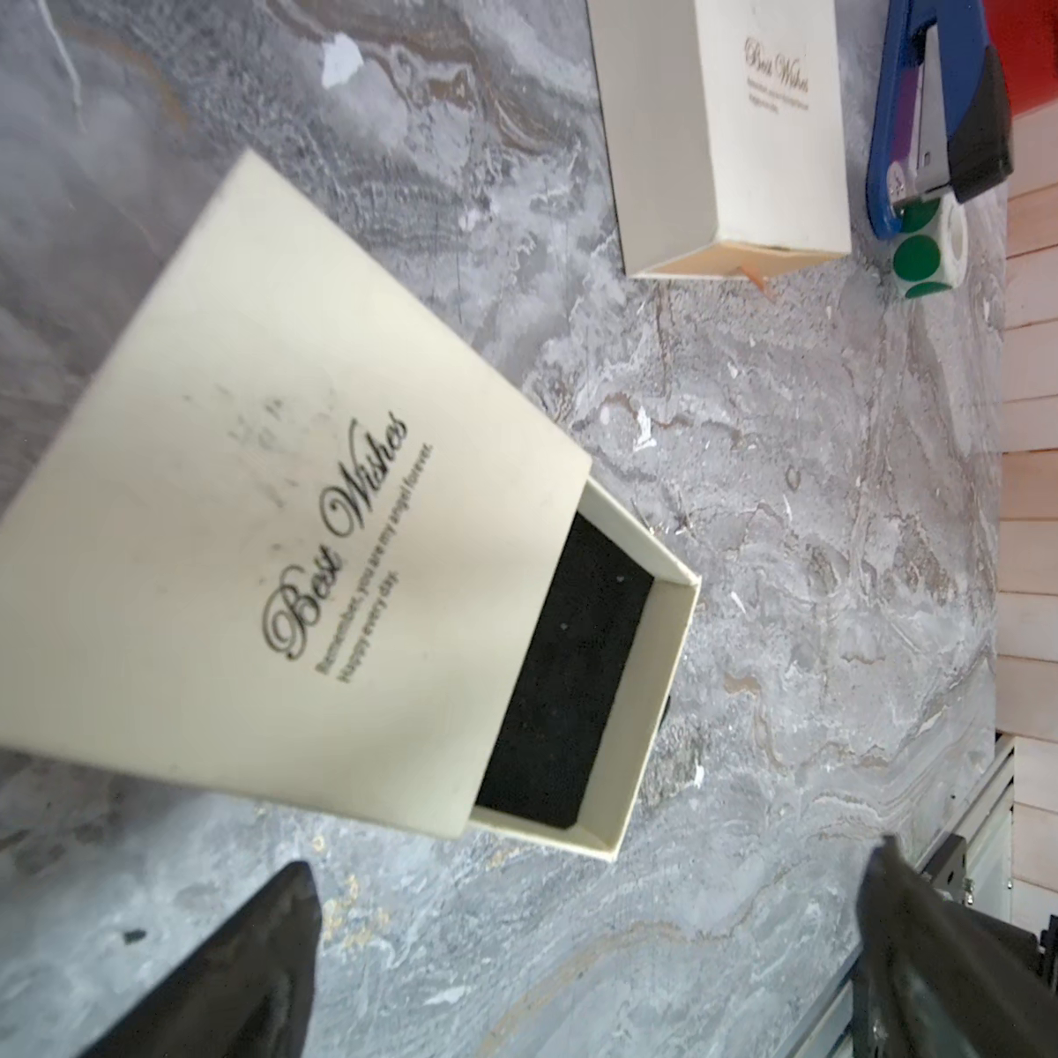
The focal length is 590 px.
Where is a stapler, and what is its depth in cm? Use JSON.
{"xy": [942, 104], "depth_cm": 30.3}
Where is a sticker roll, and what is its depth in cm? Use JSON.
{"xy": [931, 248], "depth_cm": 32.6}
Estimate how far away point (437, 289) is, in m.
0.142
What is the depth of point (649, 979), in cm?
20.5
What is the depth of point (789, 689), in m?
0.270
